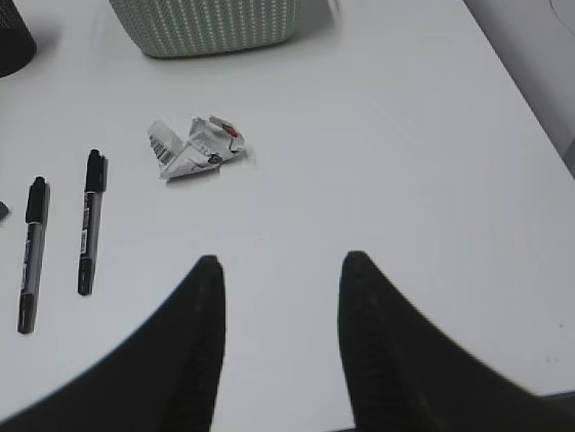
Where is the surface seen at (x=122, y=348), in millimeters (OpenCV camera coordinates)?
(-26, 21, 81)

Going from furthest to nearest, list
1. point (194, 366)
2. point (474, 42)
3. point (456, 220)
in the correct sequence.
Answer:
point (474, 42) > point (456, 220) > point (194, 366)

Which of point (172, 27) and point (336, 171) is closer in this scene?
point (336, 171)

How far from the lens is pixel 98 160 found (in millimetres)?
438

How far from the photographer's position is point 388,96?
0.47m

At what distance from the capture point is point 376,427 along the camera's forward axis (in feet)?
0.29

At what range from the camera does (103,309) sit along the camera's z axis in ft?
1.20

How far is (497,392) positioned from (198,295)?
0.05m

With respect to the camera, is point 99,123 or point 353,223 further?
point 99,123

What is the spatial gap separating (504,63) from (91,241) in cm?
43.6

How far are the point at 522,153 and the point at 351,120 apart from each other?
0.485 ft

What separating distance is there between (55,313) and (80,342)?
0.03 metres

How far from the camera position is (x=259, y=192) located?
0.42 m

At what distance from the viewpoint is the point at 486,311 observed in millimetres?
351

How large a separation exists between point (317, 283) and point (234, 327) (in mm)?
66

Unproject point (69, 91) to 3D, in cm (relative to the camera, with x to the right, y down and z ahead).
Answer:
(-21.8, -12.4, 50.2)

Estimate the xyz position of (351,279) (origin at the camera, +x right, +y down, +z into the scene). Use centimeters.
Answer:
(1.3, 1.3, 10.6)

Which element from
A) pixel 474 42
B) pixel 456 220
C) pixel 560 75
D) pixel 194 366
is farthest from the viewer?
pixel 474 42

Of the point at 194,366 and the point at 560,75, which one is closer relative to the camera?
the point at 194,366

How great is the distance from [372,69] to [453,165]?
13.8cm

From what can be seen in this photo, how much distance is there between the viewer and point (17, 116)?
486mm

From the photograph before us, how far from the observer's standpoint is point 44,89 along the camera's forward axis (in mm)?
505

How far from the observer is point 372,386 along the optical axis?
3.60 inches
